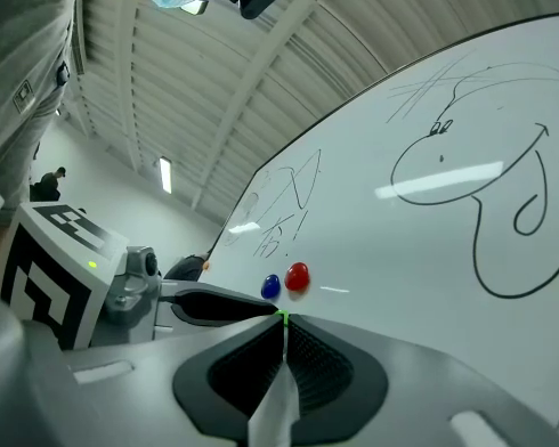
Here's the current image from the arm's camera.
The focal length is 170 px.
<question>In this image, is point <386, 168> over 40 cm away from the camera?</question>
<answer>no</answer>
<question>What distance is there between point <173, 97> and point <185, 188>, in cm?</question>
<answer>213.5 cm</answer>
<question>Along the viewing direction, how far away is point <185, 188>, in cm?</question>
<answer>355.7 cm</answer>
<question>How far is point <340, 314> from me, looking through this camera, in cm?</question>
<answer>11.5 cm</answer>
